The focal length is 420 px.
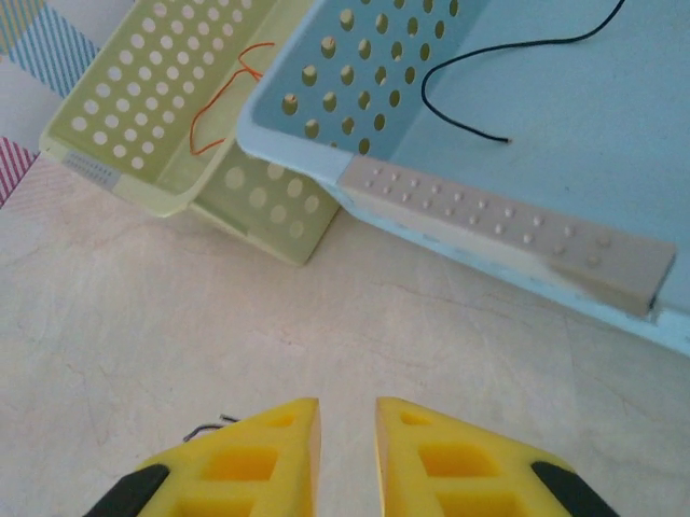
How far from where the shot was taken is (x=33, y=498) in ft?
0.861

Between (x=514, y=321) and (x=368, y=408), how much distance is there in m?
0.069

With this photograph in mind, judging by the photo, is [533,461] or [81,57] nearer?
[533,461]

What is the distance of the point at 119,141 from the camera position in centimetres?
31.6

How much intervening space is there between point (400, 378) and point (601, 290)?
0.355ft

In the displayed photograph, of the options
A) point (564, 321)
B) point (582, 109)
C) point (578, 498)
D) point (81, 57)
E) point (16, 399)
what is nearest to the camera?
point (578, 498)

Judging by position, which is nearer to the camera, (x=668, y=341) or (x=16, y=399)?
(x=668, y=341)

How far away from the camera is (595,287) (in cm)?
8.0

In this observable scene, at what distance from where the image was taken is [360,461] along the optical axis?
170 millimetres

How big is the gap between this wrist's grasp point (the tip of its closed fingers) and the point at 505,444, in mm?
36

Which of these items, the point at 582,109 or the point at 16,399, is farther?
the point at 16,399

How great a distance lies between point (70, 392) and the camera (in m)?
0.289

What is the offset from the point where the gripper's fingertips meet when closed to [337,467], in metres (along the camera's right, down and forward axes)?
(-0.002, 0.051, 0.081)

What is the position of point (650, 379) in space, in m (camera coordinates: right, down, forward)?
(0.100, 0.038, 0.135)

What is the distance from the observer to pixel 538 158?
18.1 cm

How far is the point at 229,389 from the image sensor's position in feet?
0.722

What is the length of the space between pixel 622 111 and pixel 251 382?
0.207 m

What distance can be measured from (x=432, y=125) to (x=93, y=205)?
12.99 inches

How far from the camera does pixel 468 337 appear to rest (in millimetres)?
169

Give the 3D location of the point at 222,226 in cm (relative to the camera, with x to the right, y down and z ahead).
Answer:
(-5.1, -1.4, 18.3)

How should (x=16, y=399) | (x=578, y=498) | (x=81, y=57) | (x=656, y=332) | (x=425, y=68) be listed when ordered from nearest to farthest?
(x=578, y=498) < (x=656, y=332) < (x=425, y=68) < (x=16, y=399) < (x=81, y=57)

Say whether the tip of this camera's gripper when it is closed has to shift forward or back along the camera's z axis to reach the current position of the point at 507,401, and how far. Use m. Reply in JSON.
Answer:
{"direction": "forward", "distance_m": 0.060}

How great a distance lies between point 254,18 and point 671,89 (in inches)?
12.36

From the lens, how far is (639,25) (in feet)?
0.602

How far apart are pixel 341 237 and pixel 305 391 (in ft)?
0.261

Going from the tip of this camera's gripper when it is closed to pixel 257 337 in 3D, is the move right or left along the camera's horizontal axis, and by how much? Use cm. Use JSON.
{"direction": "left", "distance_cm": 4.5}

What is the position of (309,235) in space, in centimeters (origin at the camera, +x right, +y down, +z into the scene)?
(-1.5, -1.3, 21.9)
